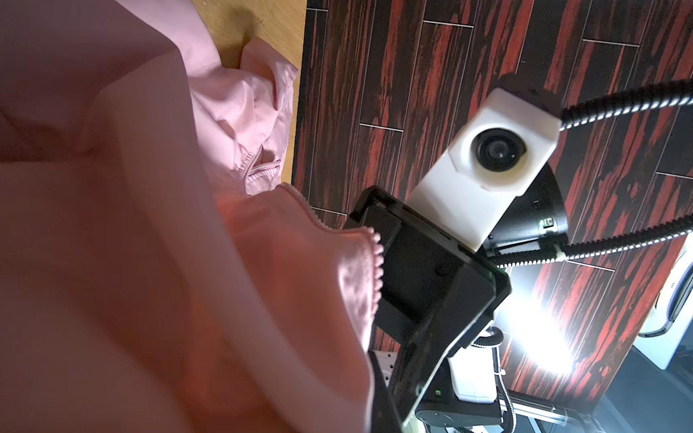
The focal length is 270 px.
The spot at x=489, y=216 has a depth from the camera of 147 millimetres.
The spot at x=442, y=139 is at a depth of 655 millimetres.
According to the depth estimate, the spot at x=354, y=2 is 623 millimetres from the camera.
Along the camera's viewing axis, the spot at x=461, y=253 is 145 millimetres out.
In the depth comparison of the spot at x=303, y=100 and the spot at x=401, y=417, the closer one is the spot at x=401, y=417.
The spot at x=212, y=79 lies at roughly 307 millimetres from the camera.
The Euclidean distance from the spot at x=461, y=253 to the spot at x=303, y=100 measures 647 millimetres.
